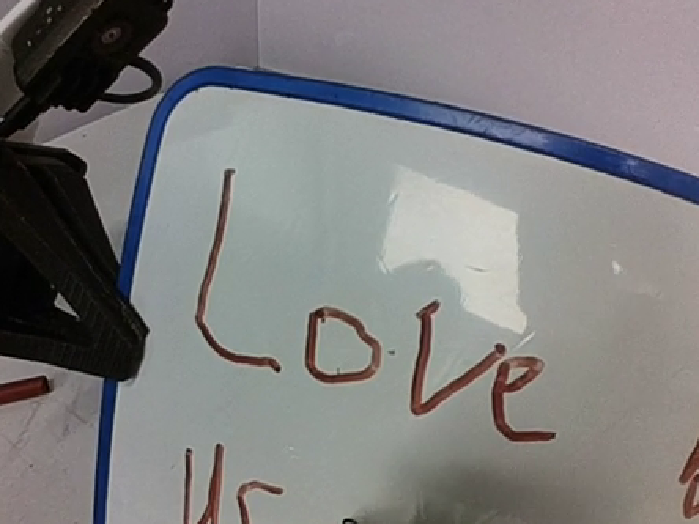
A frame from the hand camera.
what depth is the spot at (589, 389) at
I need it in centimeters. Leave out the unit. 11.0
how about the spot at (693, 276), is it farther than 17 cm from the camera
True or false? false
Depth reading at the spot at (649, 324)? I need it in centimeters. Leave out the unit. 10.5
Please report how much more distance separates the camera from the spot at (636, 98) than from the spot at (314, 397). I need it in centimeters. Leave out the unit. 34.3
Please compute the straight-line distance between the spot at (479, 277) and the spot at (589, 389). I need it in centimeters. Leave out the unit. 3.6
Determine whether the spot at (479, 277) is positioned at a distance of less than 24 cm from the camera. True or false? true
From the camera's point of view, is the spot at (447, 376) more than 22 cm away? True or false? false
